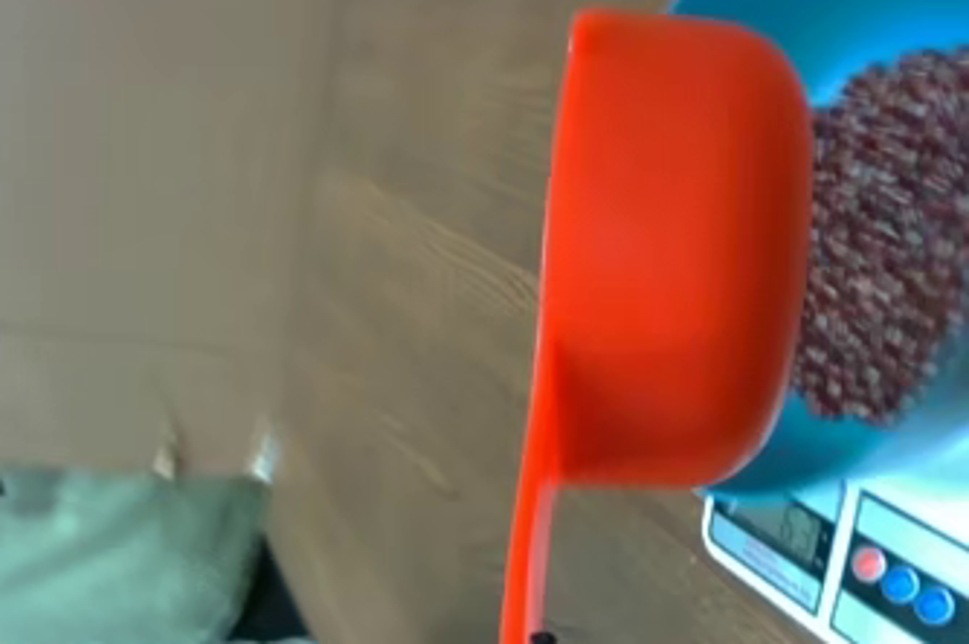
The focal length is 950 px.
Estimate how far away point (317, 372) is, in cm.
94.0
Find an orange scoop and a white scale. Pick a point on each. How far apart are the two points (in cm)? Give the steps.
Orange scoop: pixel (677, 198), depth ~ 9.9 cm
White scale: pixel (921, 561), depth ~ 30.6 cm
Gap in the image plane ~ 13.0 cm
Depth gap = 30.6 - 9.9 = 20.7 cm
Distance = sqrt(gap in the image plane**2 + depth gap**2) = sqrt(13.0**2 + 20.7**2) = 24.4 cm
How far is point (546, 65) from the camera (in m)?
0.588
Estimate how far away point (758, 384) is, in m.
0.105
